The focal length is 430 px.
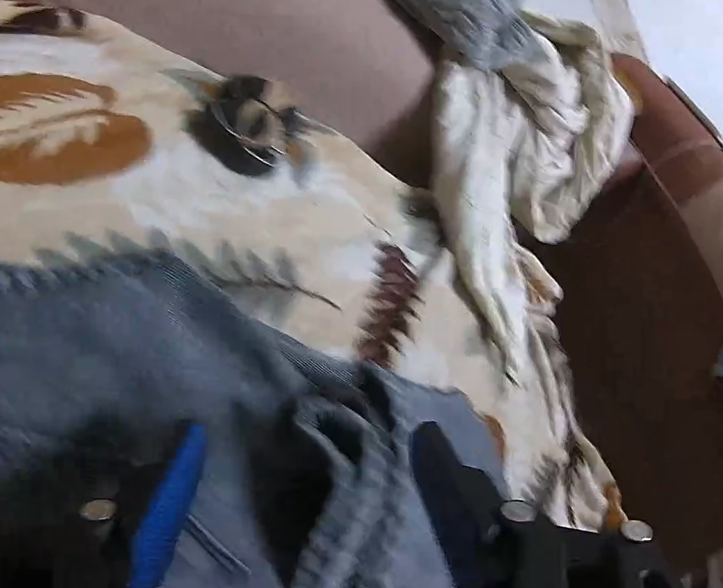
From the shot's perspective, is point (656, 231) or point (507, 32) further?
point (656, 231)

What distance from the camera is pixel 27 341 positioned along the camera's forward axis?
3.95 inches

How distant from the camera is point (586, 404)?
0.646 meters

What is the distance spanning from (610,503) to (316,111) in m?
0.598

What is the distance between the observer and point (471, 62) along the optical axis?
1.422 ft

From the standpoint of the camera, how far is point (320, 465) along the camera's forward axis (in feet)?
0.505

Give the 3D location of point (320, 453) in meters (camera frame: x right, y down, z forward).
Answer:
(-0.014, 0.061, 0.153)

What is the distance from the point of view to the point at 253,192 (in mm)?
272

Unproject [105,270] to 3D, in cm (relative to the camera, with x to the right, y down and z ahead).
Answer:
(-9.6, -1.0, 13.9)

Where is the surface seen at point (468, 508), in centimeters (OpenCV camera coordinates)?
(2.3, 4.4, 7.8)

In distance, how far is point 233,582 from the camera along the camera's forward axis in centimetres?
12.0

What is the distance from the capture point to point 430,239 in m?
0.442

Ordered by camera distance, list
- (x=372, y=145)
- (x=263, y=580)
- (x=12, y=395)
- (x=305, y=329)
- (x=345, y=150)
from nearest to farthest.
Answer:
(x=12, y=395) → (x=263, y=580) → (x=305, y=329) → (x=345, y=150) → (x=372, y=145)

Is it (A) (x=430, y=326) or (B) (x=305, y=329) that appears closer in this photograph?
(B) (x=305, y=329)

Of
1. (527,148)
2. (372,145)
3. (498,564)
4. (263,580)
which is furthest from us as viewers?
(527,148)

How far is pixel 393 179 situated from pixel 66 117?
0.339m

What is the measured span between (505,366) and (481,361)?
0.051 meters

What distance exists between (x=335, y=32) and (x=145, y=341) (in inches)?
14.11

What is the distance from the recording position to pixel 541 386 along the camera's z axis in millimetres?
497

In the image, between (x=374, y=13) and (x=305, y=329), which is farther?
(x=374, y=13)

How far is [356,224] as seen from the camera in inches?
13.92

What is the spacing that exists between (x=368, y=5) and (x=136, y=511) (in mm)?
453

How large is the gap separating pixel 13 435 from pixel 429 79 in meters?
0.495
